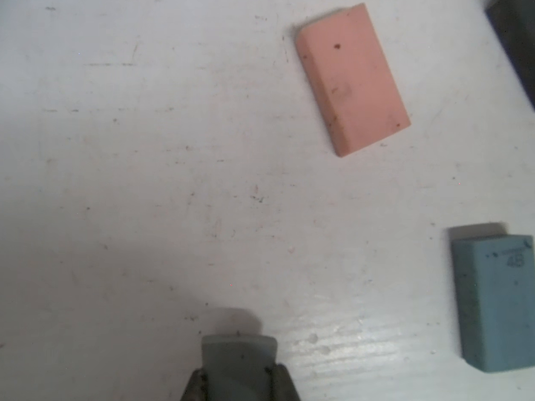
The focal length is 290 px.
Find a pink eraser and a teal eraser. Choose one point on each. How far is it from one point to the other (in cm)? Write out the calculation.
Pink eraser: pixel (352, 78), depth: about 9.8 cm
Teal eraser: pixel (498, 299), depth: about 10.1 cm
Offset across the image: about 8.9 cm
Depth offset = 10.1 - 9.8 = 0.3 cm
Total distance = sqrt(offset across the image^2 + depth offset^2) = sqrt(8.9^2 + 0.3^2) = 8.9 cm
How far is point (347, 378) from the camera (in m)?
0.106
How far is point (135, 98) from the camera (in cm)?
10.2
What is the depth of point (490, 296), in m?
0.101
